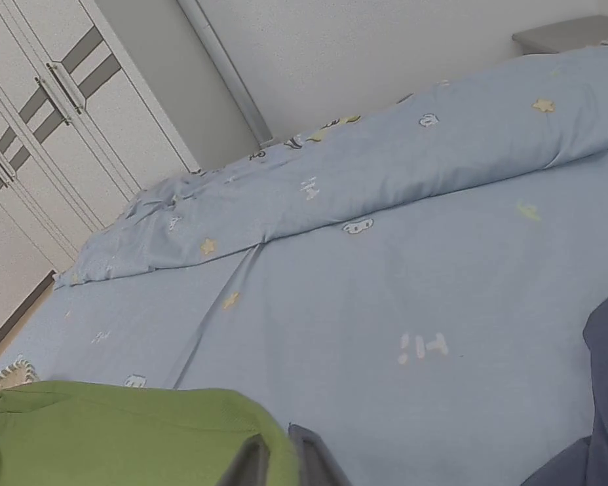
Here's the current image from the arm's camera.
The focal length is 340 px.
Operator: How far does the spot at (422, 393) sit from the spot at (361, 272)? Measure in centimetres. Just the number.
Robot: 19.1
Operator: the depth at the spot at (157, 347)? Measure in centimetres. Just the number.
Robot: 49.1
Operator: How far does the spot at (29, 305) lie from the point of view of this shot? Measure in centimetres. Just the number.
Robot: 271.7
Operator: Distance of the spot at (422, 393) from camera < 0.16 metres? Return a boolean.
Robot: False
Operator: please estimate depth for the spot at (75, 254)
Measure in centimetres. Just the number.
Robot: 175.0
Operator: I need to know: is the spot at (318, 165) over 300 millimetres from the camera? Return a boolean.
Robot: True
